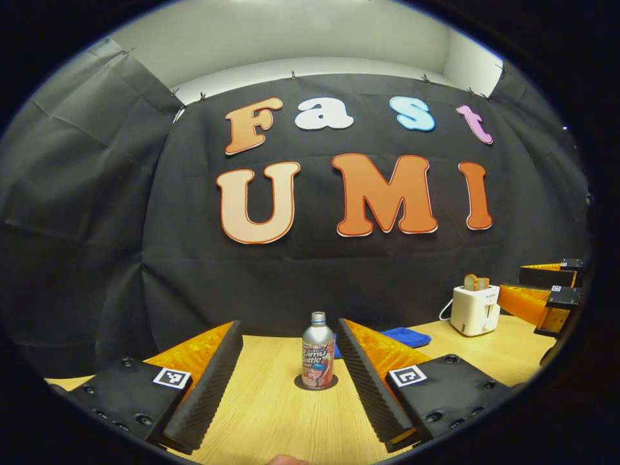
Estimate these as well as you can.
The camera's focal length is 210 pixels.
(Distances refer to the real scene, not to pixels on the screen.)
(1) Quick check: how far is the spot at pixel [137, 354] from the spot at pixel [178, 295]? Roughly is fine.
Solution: 14 inches
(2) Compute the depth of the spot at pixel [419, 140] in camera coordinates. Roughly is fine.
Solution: 28 inches
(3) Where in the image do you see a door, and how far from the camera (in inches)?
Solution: can't see any door
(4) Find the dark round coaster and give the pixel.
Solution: [316, 385]
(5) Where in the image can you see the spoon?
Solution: no spoon visible
